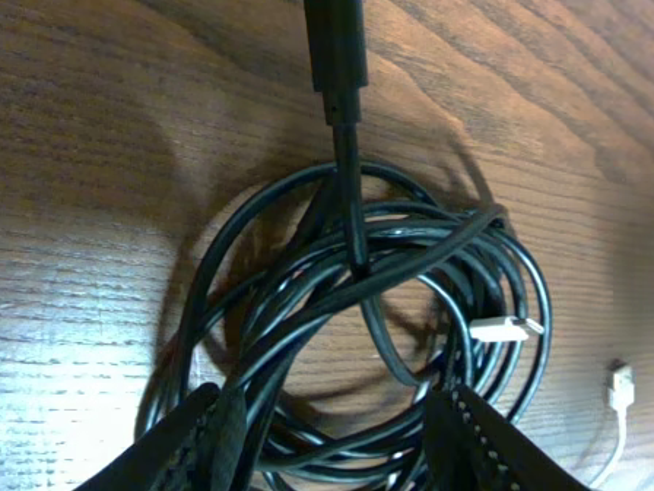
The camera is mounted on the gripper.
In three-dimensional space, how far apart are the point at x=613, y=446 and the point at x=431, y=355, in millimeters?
197
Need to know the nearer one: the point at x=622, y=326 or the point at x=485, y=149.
point at x=485, y=149
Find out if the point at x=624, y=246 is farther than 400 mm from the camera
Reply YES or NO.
NO
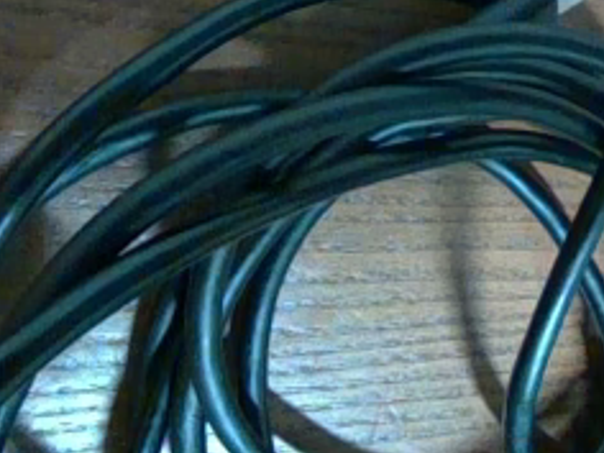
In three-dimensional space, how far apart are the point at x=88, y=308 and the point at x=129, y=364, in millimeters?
24
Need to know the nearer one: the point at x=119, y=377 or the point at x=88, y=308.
point at x=88, y=308
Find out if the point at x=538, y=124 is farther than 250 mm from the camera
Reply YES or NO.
NO
